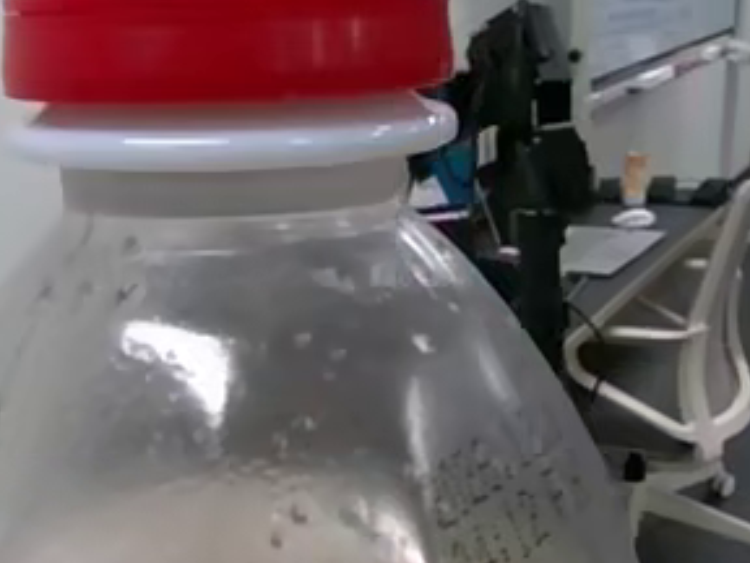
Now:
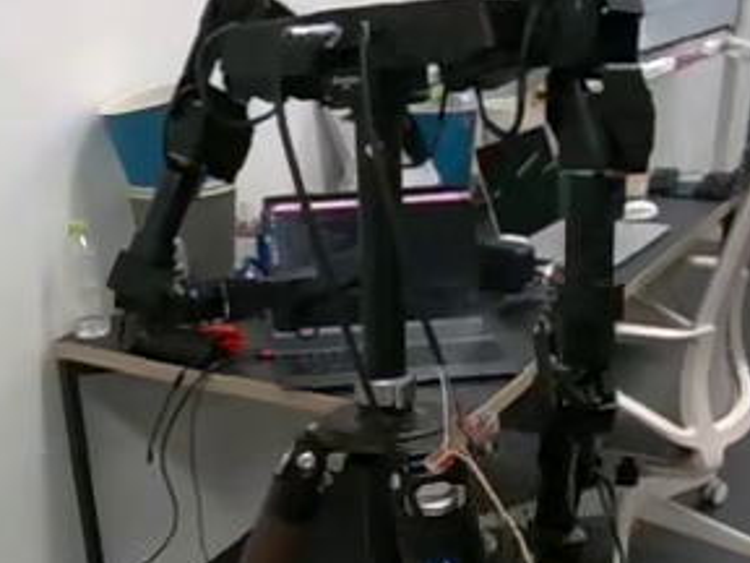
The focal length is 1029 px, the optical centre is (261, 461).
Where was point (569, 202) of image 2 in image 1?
[517, 236]
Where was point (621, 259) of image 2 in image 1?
[616, 267]
